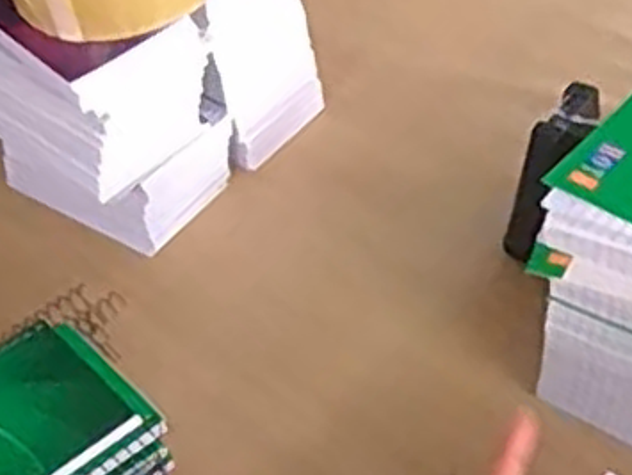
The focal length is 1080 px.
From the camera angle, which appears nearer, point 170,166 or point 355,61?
point 170,166

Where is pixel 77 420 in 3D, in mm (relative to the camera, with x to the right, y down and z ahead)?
(-105, 81, 470)

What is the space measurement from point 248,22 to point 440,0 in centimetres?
28.3

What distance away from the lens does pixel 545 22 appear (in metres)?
0.867

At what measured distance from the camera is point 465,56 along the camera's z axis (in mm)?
845

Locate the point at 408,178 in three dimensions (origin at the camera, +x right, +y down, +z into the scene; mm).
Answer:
(62, -39, 727)

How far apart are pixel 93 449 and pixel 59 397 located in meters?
0.032

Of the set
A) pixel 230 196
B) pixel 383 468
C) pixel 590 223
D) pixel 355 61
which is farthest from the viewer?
pixel 355 61

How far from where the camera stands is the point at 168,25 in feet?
1.998

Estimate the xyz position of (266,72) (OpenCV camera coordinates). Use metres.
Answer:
(-0.032, -0.107, 0.701)

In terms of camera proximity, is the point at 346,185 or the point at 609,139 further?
the point at 346,185

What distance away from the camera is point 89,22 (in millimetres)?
596

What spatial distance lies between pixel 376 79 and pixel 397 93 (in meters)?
0.023

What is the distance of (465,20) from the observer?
2.880 feet

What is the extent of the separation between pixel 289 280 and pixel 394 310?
6.7 centimetres

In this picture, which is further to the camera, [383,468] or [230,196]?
[230,196]

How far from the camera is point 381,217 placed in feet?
2.296

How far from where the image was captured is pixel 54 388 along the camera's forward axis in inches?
19.06

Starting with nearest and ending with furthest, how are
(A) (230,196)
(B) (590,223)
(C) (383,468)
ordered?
1. (B) (590,223)
2. (C) (383,468)
3. (A) (230,196)

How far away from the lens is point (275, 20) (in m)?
0.681

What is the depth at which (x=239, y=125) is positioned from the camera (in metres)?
0.707

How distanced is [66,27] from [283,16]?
0.488ft

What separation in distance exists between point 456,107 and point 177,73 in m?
0.243
